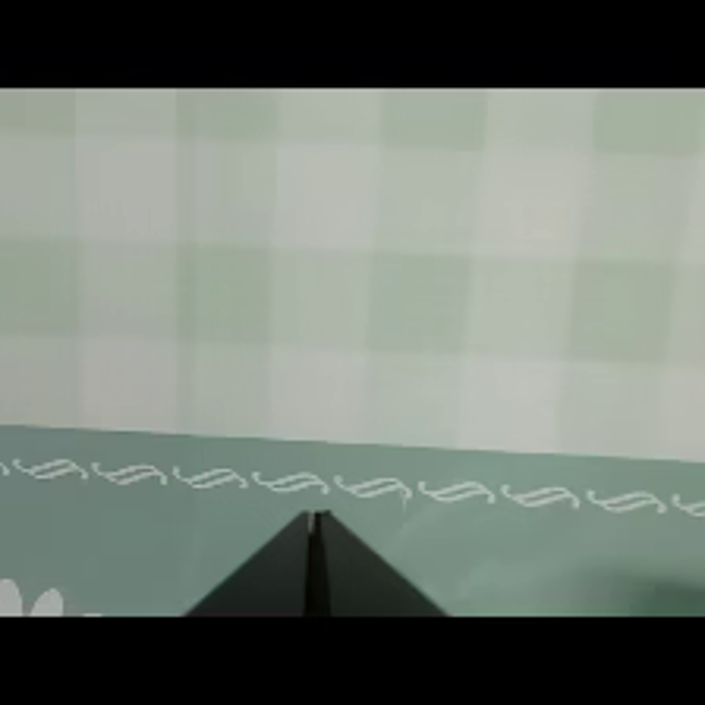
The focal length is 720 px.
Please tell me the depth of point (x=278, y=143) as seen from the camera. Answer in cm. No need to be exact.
30 cm
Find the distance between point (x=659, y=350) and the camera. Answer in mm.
305 mm
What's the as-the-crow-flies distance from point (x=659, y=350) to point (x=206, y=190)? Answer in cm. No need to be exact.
20 cm
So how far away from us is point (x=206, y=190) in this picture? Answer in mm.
302 mm
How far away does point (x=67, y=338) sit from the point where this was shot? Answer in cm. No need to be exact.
32 cm
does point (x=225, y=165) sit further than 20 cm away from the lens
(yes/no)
Yes
